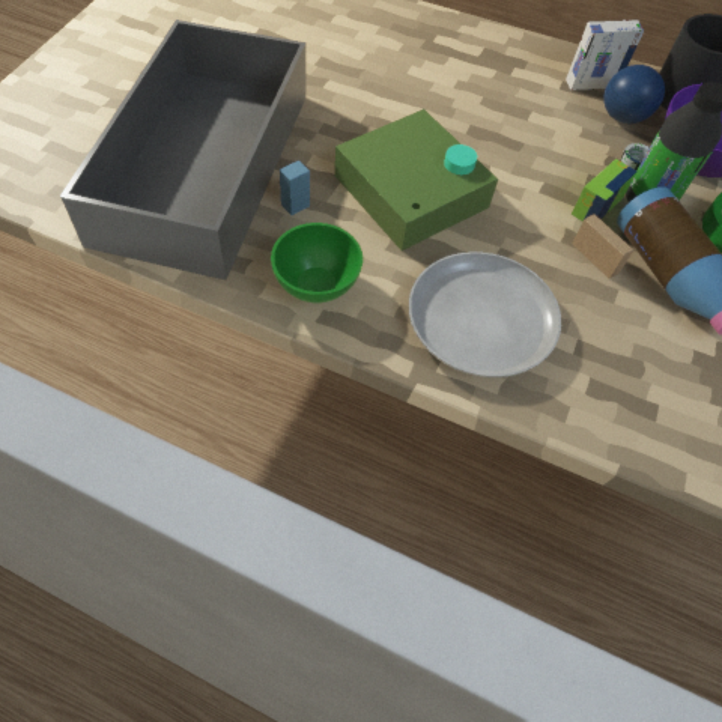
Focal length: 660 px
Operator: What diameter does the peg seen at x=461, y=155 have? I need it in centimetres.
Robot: 3 cm
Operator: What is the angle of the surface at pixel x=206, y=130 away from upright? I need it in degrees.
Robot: 90 degrees
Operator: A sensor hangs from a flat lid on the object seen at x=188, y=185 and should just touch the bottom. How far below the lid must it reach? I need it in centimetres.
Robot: 7 cm
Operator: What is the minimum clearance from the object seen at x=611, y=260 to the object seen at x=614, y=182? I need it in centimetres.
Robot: 2 cm
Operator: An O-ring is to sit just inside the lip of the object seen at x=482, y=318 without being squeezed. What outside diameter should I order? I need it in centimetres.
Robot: 15 cm
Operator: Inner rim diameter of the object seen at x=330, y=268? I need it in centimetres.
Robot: 9 cm
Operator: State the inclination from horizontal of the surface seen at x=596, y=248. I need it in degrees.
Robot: 90 degrees
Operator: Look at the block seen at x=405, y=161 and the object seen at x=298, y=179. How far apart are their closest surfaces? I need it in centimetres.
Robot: 5 cm
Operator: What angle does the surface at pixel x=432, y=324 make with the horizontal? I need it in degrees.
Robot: 0 degrees
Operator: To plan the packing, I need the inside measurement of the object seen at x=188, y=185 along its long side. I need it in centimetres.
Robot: 30 cm
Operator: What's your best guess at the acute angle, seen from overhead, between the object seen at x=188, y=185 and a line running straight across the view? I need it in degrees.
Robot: 77 degrees
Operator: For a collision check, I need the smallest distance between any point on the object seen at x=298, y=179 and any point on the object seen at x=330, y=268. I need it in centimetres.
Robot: 5 cm
